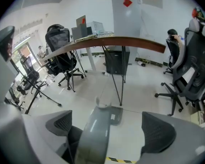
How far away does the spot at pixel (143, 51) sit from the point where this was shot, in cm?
117.9 centimeters
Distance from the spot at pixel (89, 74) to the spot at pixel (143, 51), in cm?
160.5 centimeters
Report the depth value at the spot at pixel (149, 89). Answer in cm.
79.2 centimeters
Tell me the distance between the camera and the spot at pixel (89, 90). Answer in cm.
96.3 centimeters
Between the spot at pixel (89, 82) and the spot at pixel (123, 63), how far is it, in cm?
85.9 centimeters
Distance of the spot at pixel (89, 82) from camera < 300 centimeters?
yes
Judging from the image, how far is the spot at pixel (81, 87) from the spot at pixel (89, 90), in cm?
20.3 centimeters
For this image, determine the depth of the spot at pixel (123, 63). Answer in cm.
38.6 centimeters
